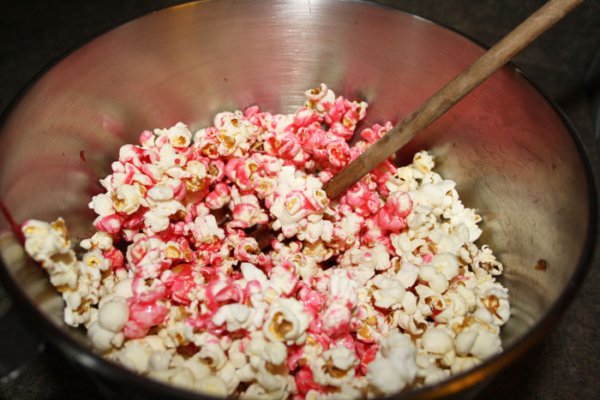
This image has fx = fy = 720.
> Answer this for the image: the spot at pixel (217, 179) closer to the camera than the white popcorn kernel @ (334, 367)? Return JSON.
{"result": false}
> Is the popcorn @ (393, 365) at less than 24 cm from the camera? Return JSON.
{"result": false}
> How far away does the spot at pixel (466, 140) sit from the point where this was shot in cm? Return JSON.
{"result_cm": 45.4}
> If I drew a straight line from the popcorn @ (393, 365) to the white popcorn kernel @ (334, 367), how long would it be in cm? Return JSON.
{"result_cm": 3.6}
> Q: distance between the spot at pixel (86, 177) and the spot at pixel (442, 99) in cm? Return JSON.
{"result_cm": 21.4}
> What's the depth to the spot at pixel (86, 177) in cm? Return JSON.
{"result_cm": 43.3}
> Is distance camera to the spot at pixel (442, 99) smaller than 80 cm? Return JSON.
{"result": true}
